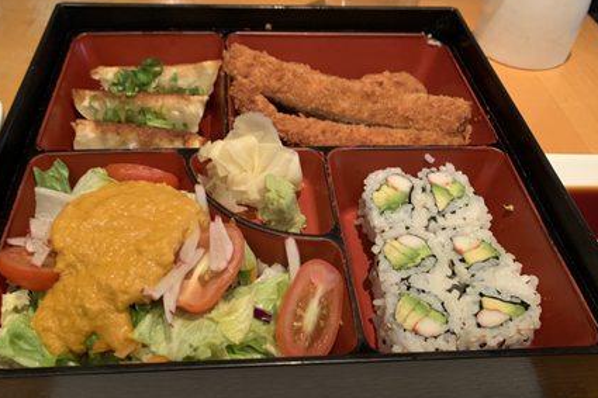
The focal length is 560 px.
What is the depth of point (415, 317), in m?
0.259
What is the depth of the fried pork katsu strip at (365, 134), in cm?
35.7
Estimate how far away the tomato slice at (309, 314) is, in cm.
24.4
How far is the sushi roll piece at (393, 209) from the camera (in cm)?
31.6
